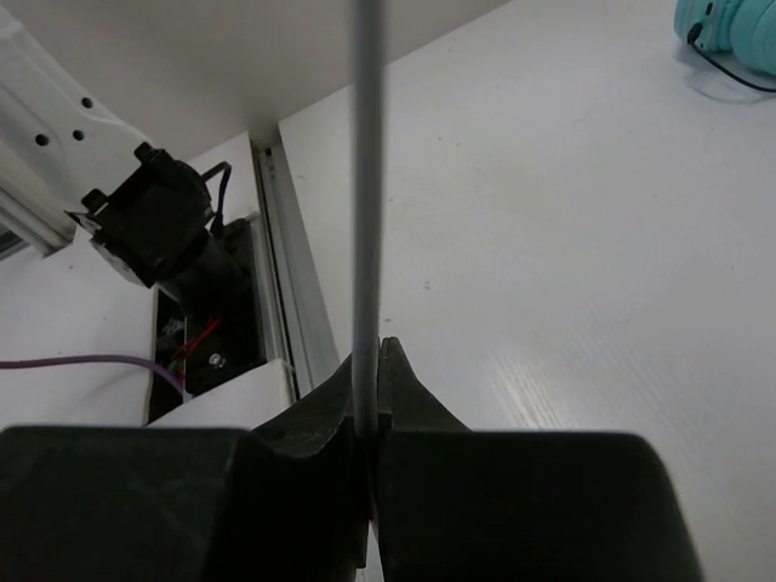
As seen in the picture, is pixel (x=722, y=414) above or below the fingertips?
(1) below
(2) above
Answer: (1)
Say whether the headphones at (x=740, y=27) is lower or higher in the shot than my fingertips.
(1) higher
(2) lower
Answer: (1)
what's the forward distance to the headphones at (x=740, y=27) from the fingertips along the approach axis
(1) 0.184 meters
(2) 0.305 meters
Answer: (2)
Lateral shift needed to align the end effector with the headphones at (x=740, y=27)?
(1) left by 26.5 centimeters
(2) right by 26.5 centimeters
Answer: (2)
